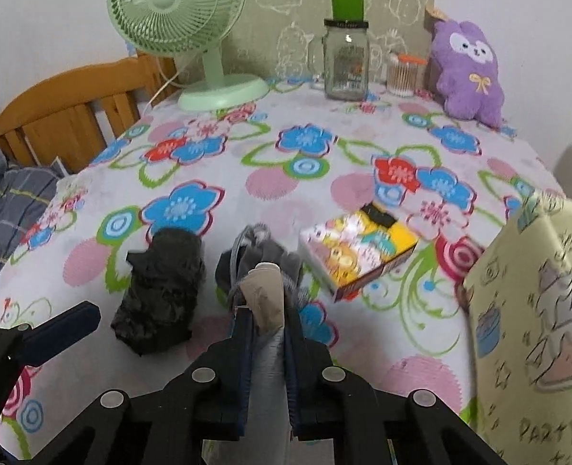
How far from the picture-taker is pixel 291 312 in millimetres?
114

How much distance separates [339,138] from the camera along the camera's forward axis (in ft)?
1.156

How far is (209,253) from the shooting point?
0.231 metres

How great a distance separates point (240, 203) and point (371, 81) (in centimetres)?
45.2

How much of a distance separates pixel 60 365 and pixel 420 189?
1.180 ft

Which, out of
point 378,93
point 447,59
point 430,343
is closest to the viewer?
point 430,343

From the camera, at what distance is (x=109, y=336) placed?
6.96 inches

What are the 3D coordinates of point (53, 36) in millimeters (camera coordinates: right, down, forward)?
(-625, -560, 479)

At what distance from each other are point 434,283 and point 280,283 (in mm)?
137

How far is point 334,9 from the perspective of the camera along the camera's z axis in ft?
1.184

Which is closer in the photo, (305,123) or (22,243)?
(22,243)

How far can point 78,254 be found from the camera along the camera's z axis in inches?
9.30

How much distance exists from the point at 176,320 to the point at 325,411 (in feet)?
0.400

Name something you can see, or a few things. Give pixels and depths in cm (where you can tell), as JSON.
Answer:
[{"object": "purple plush", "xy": [471, 69], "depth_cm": 36.9}, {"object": "wooden headboard", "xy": [77, 117], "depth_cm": 65.2}, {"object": "rolled grey sock", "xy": [258, 258]}, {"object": "yellow party gift bag", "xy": [554, 346]}, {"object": "colourful box", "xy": [358, 251], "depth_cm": 19.0}, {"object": "rolled black sock", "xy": [163, 294], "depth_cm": 16.7}]

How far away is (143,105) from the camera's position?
646mm

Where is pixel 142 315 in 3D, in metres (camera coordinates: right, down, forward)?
(-0.087, 0.051, 0.160)

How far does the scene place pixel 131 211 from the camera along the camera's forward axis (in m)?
0.277

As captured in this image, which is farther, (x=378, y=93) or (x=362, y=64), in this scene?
(x=378, y=93)
